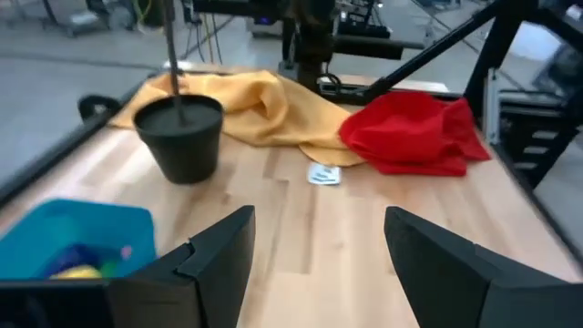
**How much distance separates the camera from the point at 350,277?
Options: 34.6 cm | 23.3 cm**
34.6 cm

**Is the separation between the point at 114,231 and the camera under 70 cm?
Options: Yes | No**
Yes

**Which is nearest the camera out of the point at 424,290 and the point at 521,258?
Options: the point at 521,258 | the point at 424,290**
the point at 424,290

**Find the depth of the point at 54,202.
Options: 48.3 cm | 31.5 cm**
31.5 cm

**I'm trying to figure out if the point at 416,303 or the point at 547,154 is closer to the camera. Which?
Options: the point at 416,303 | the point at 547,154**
the point at 416,303

